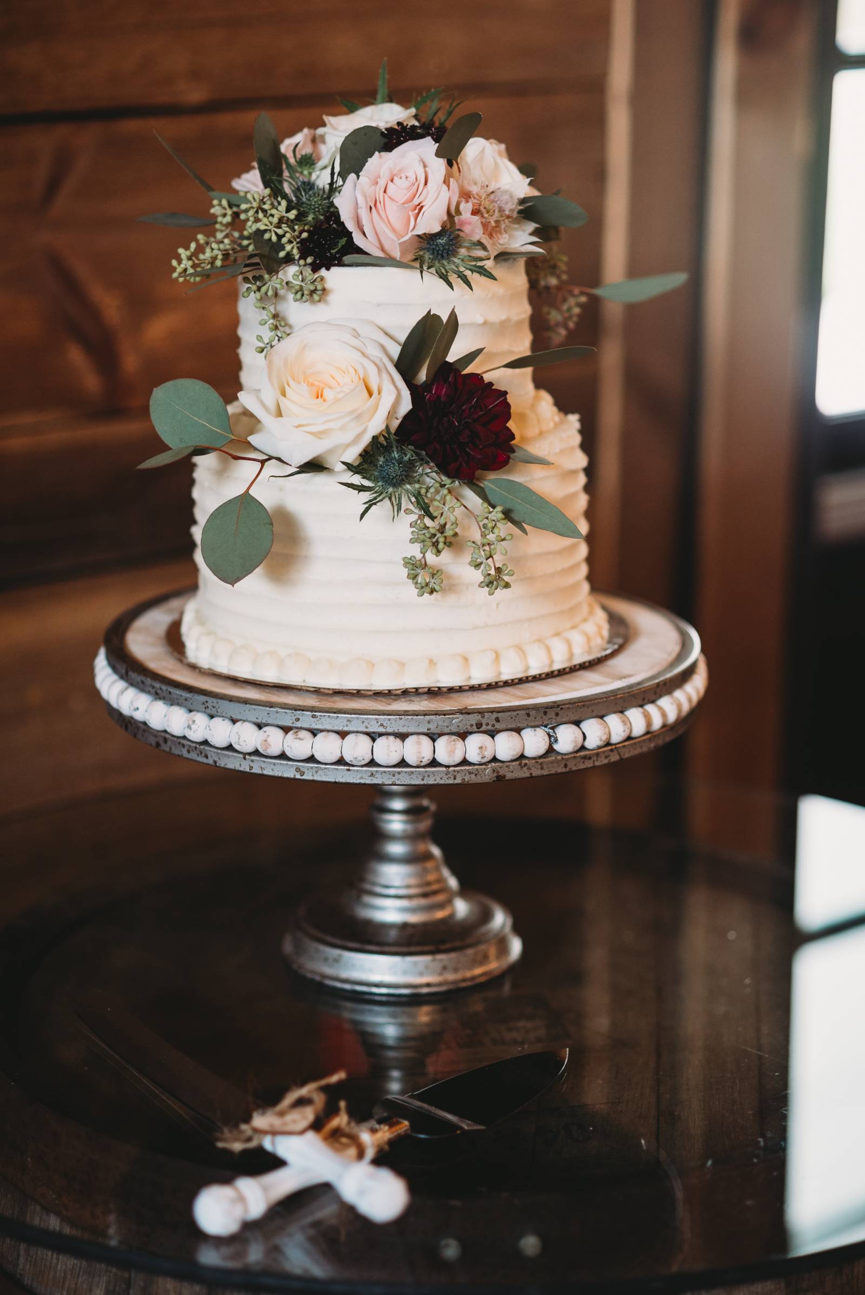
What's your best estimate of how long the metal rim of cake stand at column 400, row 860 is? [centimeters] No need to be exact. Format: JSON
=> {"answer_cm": 31}
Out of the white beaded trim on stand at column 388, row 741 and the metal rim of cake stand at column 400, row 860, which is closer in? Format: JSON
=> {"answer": "white beaded trim on stand"}
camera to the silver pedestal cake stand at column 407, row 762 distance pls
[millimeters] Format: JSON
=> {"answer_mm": 1019}
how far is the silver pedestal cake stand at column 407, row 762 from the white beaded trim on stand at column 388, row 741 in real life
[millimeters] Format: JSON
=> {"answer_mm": 13}
